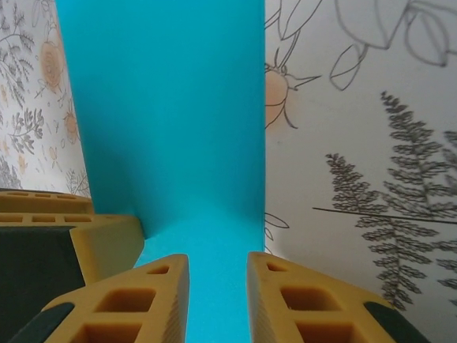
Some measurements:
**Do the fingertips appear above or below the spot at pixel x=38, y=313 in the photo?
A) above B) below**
A

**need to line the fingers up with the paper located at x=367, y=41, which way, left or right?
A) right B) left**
A

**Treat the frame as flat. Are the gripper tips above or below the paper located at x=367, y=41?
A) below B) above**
A

